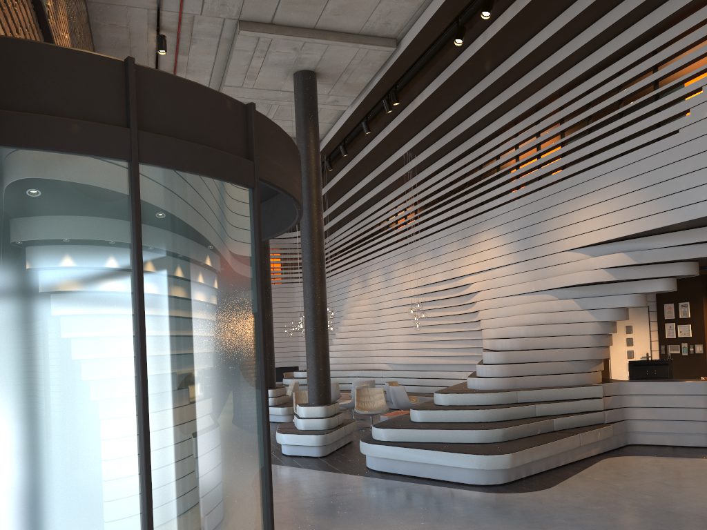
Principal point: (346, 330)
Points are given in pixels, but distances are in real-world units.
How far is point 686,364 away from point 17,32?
10778 millimetres

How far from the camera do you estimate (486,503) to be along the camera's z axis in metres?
6.06

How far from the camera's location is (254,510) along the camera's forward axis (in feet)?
8.79

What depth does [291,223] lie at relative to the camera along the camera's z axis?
157 inches

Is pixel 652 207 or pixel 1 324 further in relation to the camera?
pixel 652 207

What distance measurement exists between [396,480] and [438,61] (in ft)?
21.0

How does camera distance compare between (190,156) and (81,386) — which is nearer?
(81,386)

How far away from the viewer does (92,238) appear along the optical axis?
7.23 feet

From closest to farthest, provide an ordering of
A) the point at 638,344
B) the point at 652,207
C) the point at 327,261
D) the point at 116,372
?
the point at 116,372 < the point at 652,207 < the point at 638,344 < the point at 327,261

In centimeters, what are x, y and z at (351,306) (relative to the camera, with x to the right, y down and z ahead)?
(14, -72, 1825)

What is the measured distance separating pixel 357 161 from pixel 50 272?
40.5 ft

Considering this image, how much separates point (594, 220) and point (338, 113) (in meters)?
5.66

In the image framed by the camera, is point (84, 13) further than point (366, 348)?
No

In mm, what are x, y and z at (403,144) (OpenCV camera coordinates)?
(1198, -3908, 12768)

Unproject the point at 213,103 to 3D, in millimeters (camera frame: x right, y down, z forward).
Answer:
(-568, -975, 2606)

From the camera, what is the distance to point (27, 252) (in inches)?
82.6

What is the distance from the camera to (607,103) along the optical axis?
8.16 m

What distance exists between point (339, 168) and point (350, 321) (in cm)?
457

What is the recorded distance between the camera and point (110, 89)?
2277mm

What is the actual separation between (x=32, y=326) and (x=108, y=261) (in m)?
0.35

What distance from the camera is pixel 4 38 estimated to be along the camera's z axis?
2098 mm

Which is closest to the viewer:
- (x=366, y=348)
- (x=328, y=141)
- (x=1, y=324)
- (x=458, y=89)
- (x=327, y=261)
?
(x=1, y=324)

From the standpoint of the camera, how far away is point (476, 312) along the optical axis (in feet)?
39.6
